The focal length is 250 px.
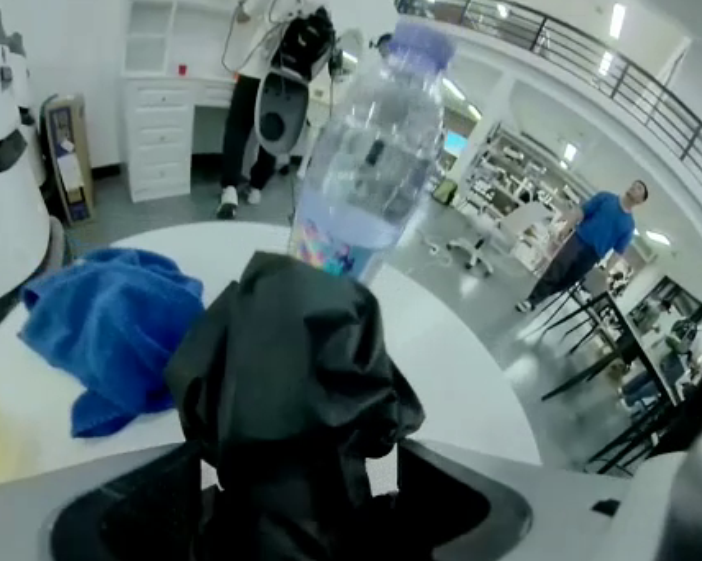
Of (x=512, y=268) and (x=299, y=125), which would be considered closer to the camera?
(x=299, y=125)

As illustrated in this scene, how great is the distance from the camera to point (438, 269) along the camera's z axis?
2.138 meters

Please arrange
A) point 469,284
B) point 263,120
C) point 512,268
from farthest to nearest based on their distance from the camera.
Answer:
point 512,268 > point 469,284 > point 263,120

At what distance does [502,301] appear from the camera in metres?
2.260

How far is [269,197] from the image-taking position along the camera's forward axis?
1.914 m

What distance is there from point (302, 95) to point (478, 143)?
4.032m

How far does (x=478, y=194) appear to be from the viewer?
4298 millimetres

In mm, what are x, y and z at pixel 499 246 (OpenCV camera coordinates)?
(1449, -357, 2352)

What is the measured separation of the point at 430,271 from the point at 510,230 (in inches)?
42.46

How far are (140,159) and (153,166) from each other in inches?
3.72

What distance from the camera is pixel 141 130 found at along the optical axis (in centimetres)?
102.8

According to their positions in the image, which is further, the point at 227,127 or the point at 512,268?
the point at 512,268

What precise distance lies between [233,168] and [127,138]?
26.71 inches

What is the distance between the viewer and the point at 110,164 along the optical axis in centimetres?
132.3

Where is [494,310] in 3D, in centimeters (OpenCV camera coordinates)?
(124.1, 22.6, 204.8)

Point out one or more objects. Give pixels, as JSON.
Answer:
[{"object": "bottle", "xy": [368, 151]}, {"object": "folded umbrella", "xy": [287, 383]}, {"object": "cloth", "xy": [115, 333]}]

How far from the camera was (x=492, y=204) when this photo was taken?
413.6cm

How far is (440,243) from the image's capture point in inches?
102.66
